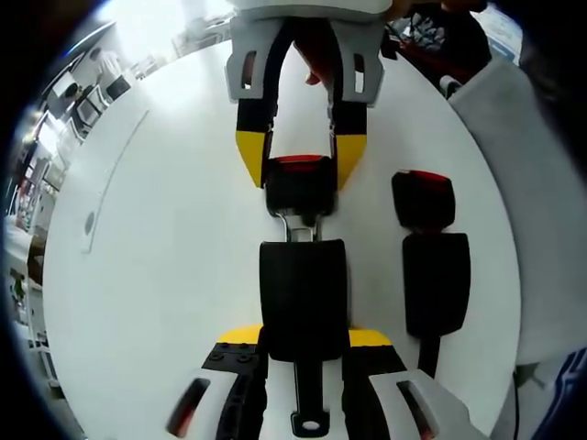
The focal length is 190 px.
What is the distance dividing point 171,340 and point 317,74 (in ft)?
0.808

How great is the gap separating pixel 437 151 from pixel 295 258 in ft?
0.650

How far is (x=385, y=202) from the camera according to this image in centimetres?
14.9

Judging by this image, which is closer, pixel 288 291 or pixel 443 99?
pixel 288 291

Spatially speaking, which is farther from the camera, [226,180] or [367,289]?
[226,180]

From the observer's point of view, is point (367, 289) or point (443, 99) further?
point (443, 99)

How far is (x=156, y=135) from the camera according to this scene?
0.640 feet

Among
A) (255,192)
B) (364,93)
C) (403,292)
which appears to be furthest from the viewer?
(255,192)

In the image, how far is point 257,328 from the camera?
94mm

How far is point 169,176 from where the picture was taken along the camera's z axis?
168 millimetres

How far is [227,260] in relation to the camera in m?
0.140

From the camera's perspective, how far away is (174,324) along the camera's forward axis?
0.409ft

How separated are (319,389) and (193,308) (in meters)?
0.110

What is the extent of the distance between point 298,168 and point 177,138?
0.176 m

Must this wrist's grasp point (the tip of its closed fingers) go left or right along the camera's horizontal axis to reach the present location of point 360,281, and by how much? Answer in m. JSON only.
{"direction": "right", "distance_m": 0.039}

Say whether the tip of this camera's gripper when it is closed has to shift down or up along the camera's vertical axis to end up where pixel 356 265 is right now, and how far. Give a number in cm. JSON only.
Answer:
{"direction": "up", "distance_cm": 3.4}

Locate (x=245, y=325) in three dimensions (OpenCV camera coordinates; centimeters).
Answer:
(-4.0, 6.8, 12.5)

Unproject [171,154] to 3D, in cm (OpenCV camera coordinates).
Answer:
(-15.1, -9.1, 17.8)

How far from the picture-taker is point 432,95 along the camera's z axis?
0.205 metres

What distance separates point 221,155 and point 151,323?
0.176 meters

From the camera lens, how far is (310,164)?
0.432 feet

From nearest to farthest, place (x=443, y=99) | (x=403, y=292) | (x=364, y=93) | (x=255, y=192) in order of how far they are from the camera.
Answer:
1. (x=364, y=93)
2. (x=403, y=292)
3. (x=255, y=192)
4. (x=443, y=99)

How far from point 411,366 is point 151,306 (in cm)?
22.7

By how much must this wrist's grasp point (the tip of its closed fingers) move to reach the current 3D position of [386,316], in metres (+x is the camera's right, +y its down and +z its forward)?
(0.059, 0.003, 0.007)

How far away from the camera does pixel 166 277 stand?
0.137 metres

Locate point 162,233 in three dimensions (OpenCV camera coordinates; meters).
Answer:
(-0.129, 0.001, 0.149)

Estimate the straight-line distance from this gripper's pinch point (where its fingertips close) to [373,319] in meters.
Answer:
0.050
